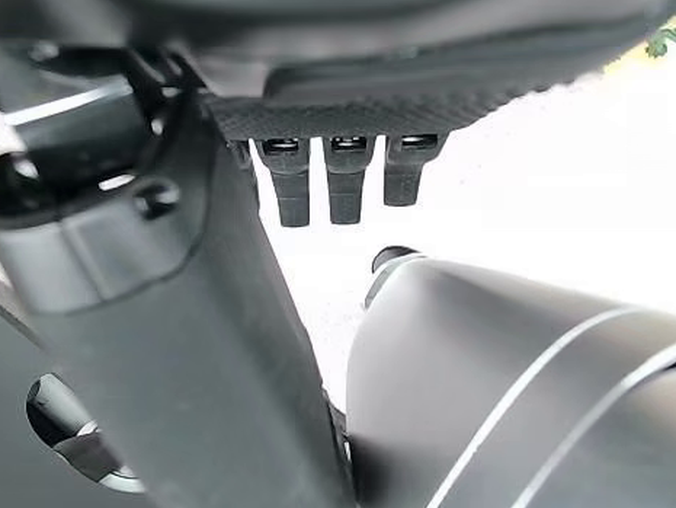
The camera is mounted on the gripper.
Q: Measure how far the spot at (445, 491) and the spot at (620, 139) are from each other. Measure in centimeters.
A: 52.1cm
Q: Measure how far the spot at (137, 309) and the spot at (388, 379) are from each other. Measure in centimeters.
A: 7.7cm
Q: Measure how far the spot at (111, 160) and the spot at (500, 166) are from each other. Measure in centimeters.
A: 51.1cm
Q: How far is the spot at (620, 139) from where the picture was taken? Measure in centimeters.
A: 49.6cm
